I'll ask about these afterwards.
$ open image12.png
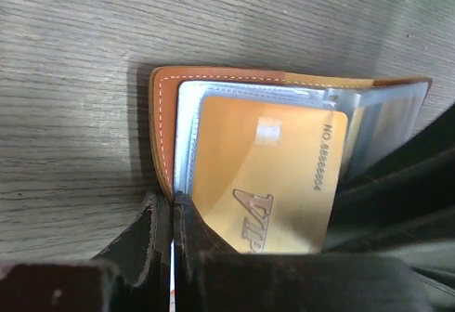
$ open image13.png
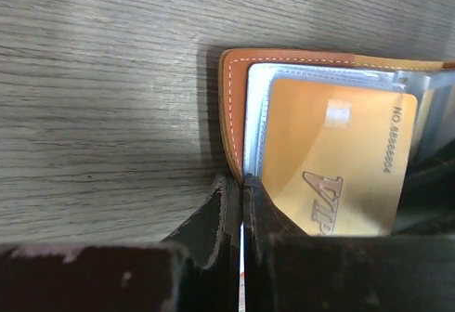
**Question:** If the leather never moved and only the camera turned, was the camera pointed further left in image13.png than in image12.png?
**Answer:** yes

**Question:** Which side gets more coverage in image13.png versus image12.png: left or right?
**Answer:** left

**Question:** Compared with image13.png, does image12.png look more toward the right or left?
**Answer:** right

